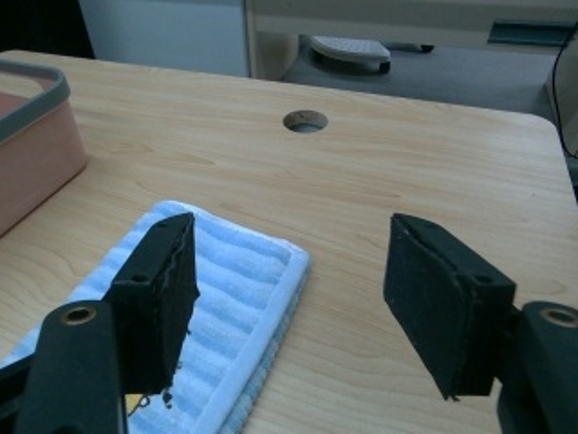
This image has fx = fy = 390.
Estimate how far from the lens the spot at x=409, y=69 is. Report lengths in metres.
1.85 metres

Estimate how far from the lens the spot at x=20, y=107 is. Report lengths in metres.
0.29 metres

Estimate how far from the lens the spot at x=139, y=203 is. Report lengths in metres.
0.34 metres

